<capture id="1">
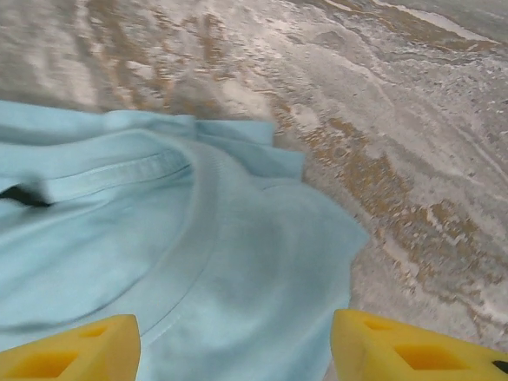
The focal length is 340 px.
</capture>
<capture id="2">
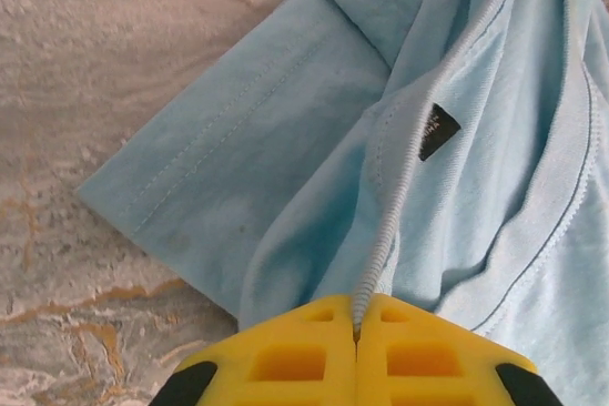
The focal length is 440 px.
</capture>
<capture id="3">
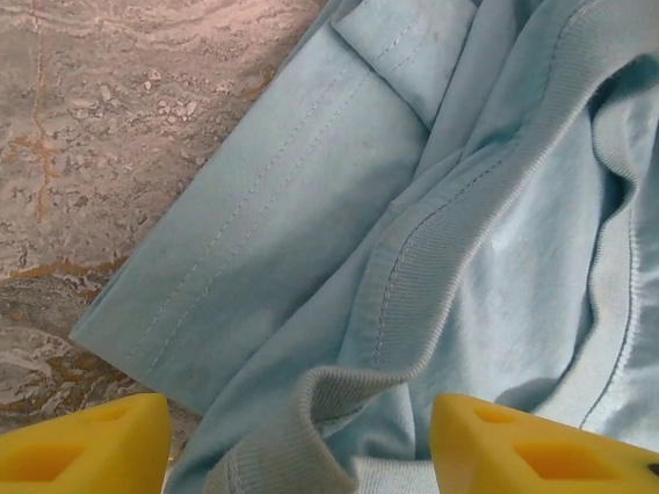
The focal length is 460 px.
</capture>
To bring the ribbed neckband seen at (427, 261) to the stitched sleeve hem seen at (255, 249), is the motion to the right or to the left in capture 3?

Left

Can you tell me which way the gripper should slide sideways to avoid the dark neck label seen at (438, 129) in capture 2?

Left

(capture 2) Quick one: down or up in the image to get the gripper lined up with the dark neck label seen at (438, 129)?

Up

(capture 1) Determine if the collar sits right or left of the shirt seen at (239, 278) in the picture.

Left

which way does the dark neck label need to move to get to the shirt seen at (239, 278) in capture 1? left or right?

Right

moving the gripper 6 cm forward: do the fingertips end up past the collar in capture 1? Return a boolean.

False

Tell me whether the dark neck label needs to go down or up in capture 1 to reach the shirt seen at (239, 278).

Down

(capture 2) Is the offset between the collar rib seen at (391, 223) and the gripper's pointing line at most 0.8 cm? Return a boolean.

False

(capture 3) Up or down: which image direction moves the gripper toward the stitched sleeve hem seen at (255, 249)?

Up

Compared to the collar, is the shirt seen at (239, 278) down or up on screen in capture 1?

Down

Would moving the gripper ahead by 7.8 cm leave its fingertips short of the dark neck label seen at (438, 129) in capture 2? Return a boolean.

False

